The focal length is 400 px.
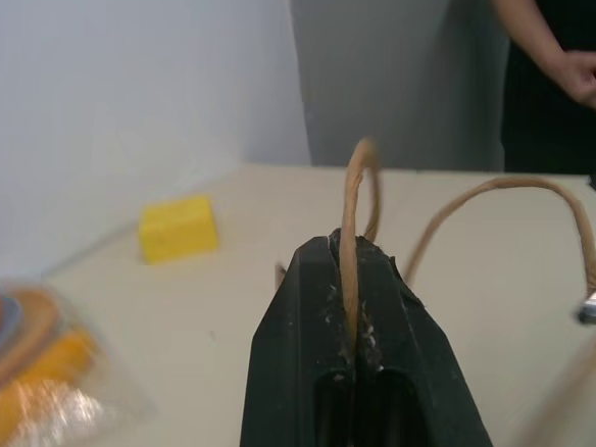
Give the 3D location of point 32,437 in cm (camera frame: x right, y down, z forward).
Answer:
(-20.1, 16.2, 30.5)

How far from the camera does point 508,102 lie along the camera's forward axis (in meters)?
0.864

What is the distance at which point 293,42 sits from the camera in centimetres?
97.4

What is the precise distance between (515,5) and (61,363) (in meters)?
0.953

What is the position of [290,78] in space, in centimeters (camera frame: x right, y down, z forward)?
(-1.9, -35.8, 98.4)

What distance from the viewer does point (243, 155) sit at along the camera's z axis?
2.889 ft

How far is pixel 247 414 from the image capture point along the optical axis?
56 millimetres

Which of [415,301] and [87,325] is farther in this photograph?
[87,325]

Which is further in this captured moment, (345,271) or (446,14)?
(446,14)

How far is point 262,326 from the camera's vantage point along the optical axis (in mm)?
68

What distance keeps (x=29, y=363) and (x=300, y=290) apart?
0.365 meters

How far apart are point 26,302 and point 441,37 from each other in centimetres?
92.7

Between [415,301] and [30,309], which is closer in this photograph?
[415,301]

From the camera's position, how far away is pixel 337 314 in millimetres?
64

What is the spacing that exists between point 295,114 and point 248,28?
25.9cm

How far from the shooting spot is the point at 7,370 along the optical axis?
0.324 m

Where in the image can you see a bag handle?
[350, 221]

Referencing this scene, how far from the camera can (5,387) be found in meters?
0.317
